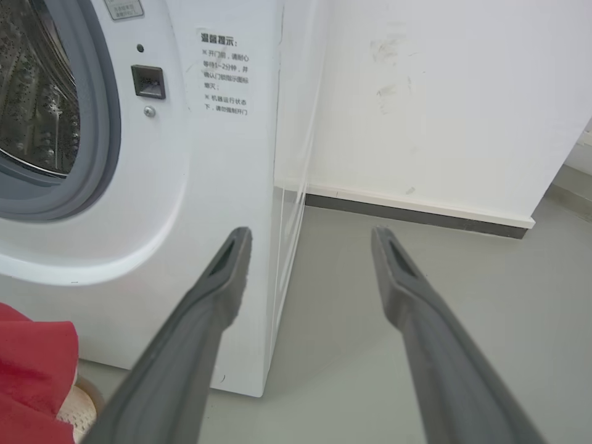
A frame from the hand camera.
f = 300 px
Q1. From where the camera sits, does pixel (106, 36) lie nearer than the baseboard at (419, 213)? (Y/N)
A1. Y

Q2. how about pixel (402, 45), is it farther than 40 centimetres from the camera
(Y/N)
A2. Y

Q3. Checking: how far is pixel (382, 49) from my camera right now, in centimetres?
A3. 69.2 centimetres

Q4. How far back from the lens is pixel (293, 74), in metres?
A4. 0.257 metres

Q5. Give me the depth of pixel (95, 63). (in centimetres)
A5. 22.4 centimetres

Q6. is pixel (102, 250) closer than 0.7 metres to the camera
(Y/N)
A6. Y

